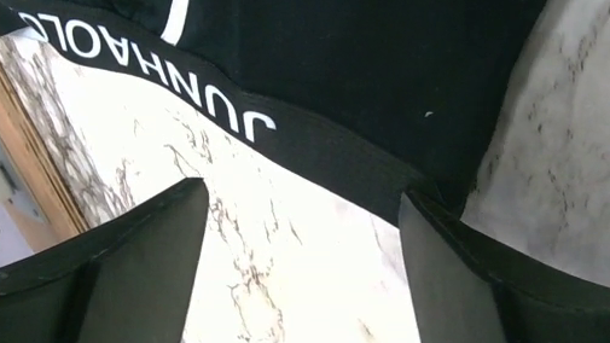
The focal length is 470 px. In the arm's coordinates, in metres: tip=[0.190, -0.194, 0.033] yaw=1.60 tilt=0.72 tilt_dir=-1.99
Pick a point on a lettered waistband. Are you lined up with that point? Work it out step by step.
Lettered waistband: pixel (311, 149)
Going straight down, the gripper lands at: (329, 172)
Offset right in the picture ≈ -0.007 m
Offset up in the picture ≈ 0.007 m
Picture right, in the arm's axes = (cos(yaw), sin(yaw)) = (cos(1.60), sin(1.60)) = (-0.029, 1.000)
Picture up, in the arm's axes = (-sin(yaw), cos(yaw)) = (-1.000, -0.029)
Move = offset right × picture right + offset up × picture up = -0.007 × (-0.029, 1.000) + 0.007 × (-1.000, -0.029) = (-0.007, -0.007) m
Target = tip + move = (0.190, -0.194) + (-0.007, -0.007) = (0.183, -0.201) m
Distance to move = √((-0.007)² + (-0.007)²) = 0.010 m
Lined up (within 0.02 m)? 0.010 < 0.02, so yes
